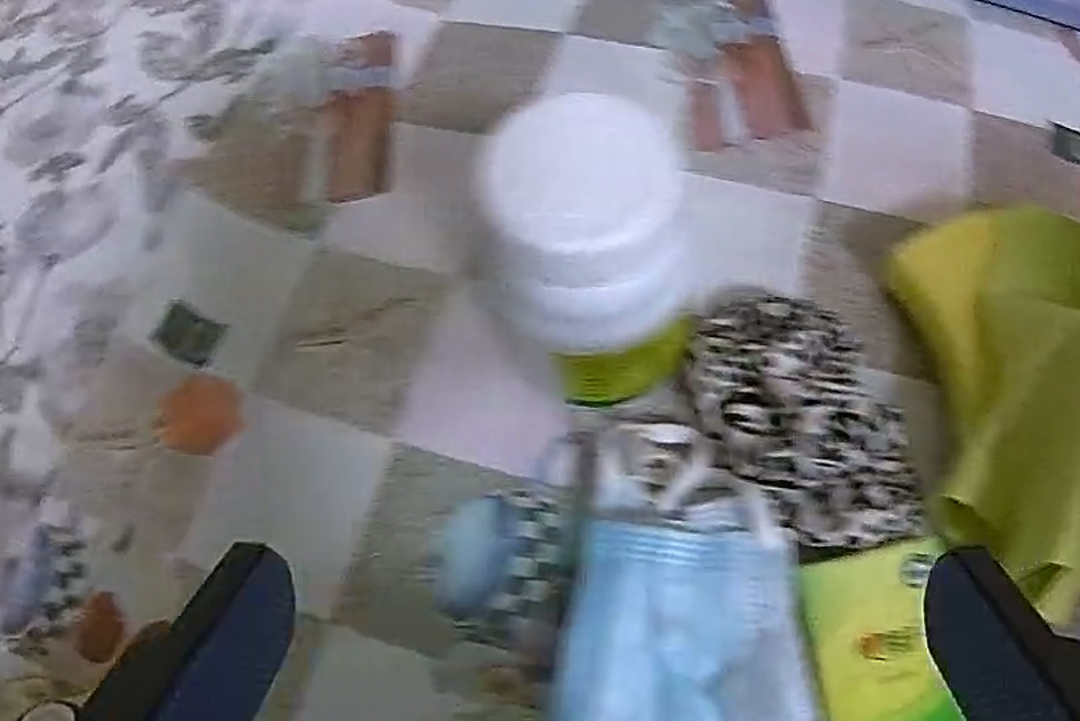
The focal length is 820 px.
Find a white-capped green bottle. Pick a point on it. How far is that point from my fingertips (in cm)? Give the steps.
Where the fingertips would meet: at (602, 540), depth ≈ 13.1 cm
White-capped green bottle: at (582, 239), depth ≈ 18.8 cm
Ahead = object depth − fingertip depth = 18.8 − 13.1 = 5.7 cm
Right of the fingertips ≈ -0.5 cm
Down from the fingertips ≈ -5.5 cm
Distance = √(ahead² + right² + down²) = √(5.7² + (-0.5)² + (-5.5)²) = 7.9 cm
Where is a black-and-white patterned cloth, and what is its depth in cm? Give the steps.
Location: (795, 425)
Edge pixels: (727, 470), (870, 389)
Size in pixels = √((870 − 727)² + (470 − 389)²) = 164 px
True size ≈ 5.1 cm
Depth = focal length × true size ÷ size in pixels = 820 × 5.1 ÷ 164 = 25.5 cm
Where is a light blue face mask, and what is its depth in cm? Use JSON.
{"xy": [675, 652], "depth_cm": 22.0}
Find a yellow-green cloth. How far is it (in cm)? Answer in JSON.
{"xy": [1048, 385], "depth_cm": 21.8}
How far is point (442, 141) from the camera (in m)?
0.334
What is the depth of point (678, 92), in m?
0.339
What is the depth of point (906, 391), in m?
0.272
